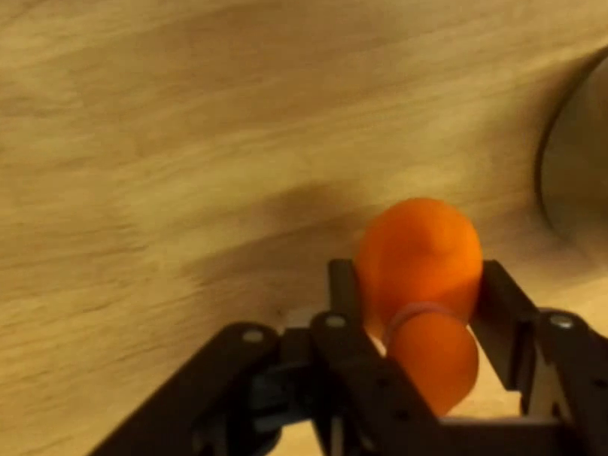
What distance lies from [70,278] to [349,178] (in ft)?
0.330

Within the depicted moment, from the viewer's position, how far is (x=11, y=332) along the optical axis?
192 millimetres

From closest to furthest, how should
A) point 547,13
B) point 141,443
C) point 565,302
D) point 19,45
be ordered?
point 141,443 → point 19,45 → point 547,13 → point 565,302

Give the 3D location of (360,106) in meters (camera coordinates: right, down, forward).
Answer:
(0.019, -0.040, 0.181)

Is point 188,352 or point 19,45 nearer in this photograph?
point 19,45

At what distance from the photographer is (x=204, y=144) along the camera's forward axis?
17.7 cm

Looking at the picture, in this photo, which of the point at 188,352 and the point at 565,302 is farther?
the point at 565,302

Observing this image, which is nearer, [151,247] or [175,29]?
[175,29]

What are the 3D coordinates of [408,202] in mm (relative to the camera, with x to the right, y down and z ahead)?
(30, -7, 161)

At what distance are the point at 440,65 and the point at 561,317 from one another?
0.092m

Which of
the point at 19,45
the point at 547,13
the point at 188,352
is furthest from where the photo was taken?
the point at 188,352

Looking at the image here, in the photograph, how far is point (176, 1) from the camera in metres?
0.158

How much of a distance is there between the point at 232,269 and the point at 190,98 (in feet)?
0.203

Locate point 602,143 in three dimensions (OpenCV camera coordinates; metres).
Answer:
(0.091, -0.026, 0.168)

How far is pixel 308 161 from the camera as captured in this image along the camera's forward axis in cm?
18.6

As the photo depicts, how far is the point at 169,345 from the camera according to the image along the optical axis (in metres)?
0.206

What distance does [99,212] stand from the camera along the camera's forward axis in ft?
0.590

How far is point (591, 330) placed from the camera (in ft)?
0.402

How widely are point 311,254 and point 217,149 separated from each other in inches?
2.04

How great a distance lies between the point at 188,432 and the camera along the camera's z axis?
90mm

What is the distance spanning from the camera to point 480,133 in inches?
7.60

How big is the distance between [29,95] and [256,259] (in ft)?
0.286

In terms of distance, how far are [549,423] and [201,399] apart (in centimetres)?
6.1
